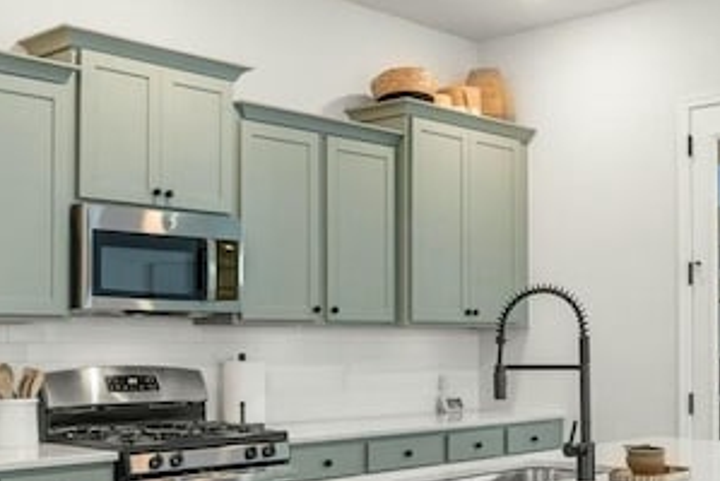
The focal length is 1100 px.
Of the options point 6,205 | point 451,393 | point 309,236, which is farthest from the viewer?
point 451,393

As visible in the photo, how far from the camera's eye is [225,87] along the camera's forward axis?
15.7 ft

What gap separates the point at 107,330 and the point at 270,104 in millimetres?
1351

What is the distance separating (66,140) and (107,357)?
922mm

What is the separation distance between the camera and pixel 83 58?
14.2 feet

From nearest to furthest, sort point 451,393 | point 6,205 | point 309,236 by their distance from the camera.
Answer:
1. point 6,205
2. point 309,236
3. point 451,393

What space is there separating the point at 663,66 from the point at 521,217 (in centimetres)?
112

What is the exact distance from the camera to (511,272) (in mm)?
6061

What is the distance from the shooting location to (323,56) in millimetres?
5713

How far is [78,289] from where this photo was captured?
14.0ft

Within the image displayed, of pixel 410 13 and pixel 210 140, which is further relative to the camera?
pixel 410 13

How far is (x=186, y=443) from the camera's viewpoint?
413 cm

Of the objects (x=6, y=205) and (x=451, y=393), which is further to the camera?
(x=451, y=393)

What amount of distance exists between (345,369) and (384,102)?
1362 millimetres

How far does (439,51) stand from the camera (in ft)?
20.7

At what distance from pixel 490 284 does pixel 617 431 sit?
1.04 m

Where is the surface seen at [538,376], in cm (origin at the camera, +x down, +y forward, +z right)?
(77, 617, 101)

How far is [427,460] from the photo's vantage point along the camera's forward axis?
5.17m

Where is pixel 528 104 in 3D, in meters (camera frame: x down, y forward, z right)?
(-0.75, 6.20, 0.94)

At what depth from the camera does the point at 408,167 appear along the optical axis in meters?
5.55

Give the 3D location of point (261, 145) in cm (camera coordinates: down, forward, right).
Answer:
(-42, 499, -43)

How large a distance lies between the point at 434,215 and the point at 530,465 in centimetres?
251

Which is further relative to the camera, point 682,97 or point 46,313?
point 682,97
